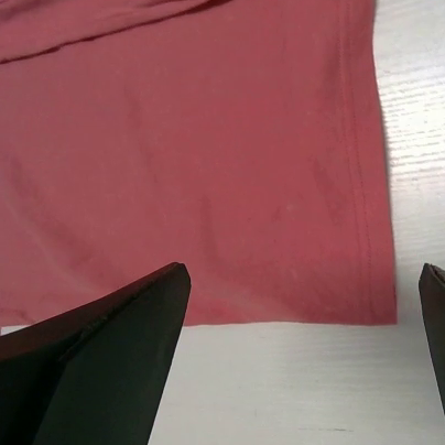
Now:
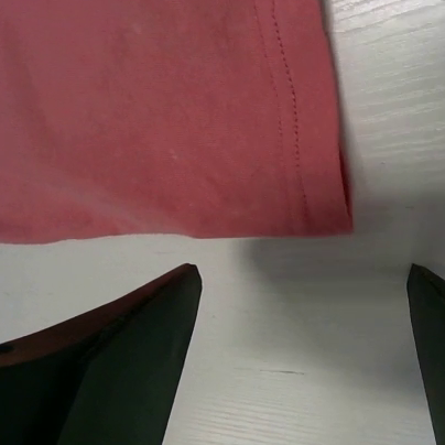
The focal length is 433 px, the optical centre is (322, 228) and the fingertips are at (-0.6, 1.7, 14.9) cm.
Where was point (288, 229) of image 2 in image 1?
[360, 320]
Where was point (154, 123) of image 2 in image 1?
[286, 256]
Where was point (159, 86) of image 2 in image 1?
[293, 237]
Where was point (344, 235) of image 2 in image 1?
[392, 324]
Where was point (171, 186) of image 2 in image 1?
[291, 292]
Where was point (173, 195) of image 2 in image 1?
[291, 297]
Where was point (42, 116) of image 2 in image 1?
[214, 247]
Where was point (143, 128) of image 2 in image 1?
[277, 258]
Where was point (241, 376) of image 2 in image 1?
[303, 434]
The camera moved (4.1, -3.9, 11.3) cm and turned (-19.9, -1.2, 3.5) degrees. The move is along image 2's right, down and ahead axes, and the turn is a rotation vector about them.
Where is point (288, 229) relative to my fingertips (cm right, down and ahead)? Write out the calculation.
Same point in image 1: (360, 320)
Lens distortion: small
With the camera's turn undone = (360, 320) rotated by (19.9, 1.2, -3.5) degrees = (370, 165)
Disparity in x = 370 - 288 = 82 px
Pixels from centre = 370 - 322 = 48 px
Depth = (focal length × move right - pixels from centre × move ahead) / disparity = (433 × 4.1 - 48 × 11.3) / 82 = (1775.3 - 542.4) / 82 = 1232.9 / 82 = 15.0 cm
Right of the camera = (x - centre x) × depth / focal length = (288 - 322) × 15.0 / 433 = -1.2 cm
Down from the camera = (y - centre y) × depth / focal length = (229 - 228) × 15.0 / 433 = 0.0 cm
From the fingertips = (right, down, depth) - fingertips = (-1.2, 0.0, 15.0) - (-0.6, 1.7, 14.9) = (-0.6, -1.7, 0.1) cm
Between the fingers? maybe
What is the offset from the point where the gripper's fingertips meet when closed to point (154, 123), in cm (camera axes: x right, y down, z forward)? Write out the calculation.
Same point in image 1: (286, 256)
Lens distortion: small
With the camera's turn undone = (286, 256) rotated by (19.9, 1.2, -3.5) degrees = (291, 104)
Disparity in x = 291 - 154 = 137 px
Pixels from centre = 291 - 322 = -31 px
Depth = (focal length × move right - pixels from centre × move ahead) / disparity = (433 × 4.1 - (-31) × 11.3) / 137 = (1775.3 - (-350.3)) / 137 = 2125.6 / 137 = 15.5 cm
Right of the camera = (x - centre x) × depth / focal length = (154 - 322) × 15.5 / 433 = -6.0 cm
Down from the camera = (y - centre y) × depth / focal length = (123 - 228) × 15.5 / 433 = -3.8 cm
From the fingertips = (right, down, depth) - fingertips = (-6.0, -3.8, 15.5) - (-0.6, 1.7, 14.9) = (-5.4, -5.5, 0.6) cm
Between the fingers? no
